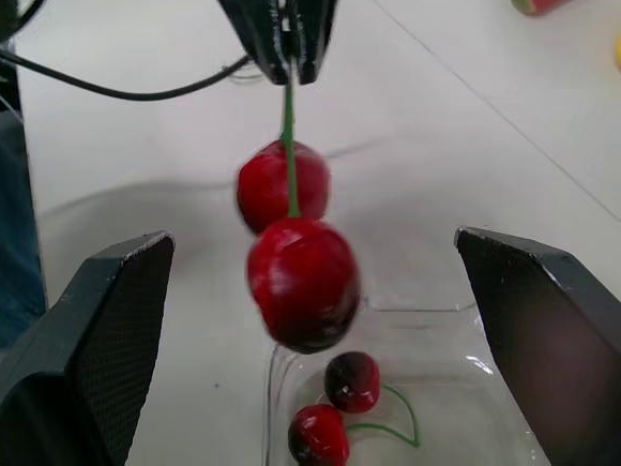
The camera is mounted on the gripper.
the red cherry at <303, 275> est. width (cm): 2.1
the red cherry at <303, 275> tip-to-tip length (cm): 3.0
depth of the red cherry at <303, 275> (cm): 8.0
